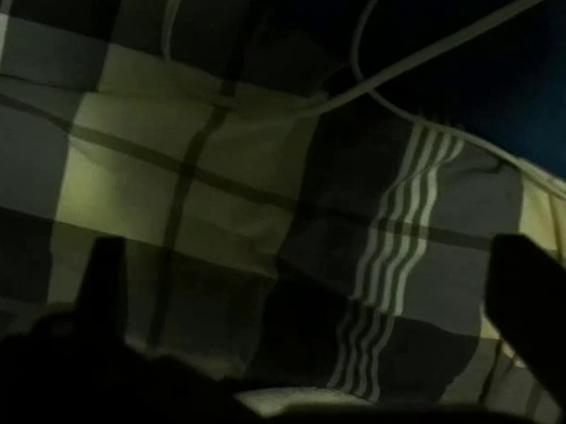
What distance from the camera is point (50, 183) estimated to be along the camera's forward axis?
16.11 inches

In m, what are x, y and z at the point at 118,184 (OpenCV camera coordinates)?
(-0.104, -0.017, 0.416)

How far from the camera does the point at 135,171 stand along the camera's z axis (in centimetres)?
41.5

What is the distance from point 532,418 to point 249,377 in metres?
0.205

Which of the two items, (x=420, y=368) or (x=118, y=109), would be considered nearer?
(x=118, y=109)

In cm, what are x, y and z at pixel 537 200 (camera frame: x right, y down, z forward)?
(15.9, -0.8, 45.8)

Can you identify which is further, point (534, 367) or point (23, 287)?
point (23, 287)

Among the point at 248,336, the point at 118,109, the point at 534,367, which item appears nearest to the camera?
the point at 534,367

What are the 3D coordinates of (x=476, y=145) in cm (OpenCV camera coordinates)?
(11.8, -4.2, 44.0)

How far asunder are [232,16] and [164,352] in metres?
0.227

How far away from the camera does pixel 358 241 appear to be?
45.4 cm

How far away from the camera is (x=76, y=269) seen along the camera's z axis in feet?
1.424

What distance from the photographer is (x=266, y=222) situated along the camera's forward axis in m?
0.442

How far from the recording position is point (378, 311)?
1.545ft

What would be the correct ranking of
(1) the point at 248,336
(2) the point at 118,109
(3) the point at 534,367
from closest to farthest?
1. (3) the point at 534,367
2. (2) the point at 118,109
3. (1) the point at 248,336

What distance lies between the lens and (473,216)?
45.6 centimetres

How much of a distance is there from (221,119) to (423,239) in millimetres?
154

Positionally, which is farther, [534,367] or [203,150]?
[203,150]

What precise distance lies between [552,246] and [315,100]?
18.6 centimetres

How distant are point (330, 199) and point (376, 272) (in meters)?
0.060

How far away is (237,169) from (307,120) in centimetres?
5.3

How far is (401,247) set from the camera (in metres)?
0.458

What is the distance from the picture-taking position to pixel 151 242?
436mm
